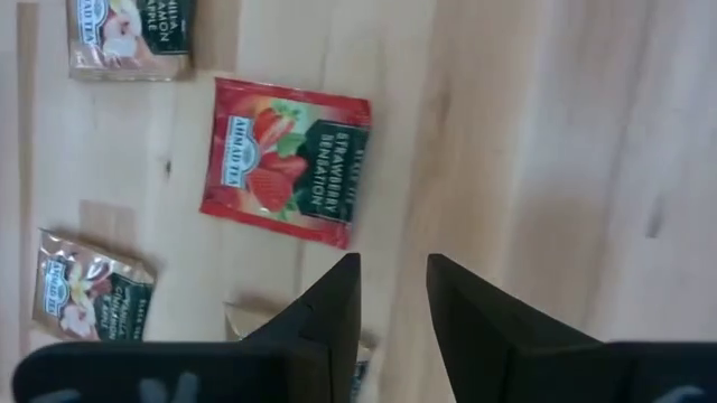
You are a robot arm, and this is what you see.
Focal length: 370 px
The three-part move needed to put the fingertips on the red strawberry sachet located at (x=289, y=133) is 42 mm to the left, 28 mm up and 67 mm forward.
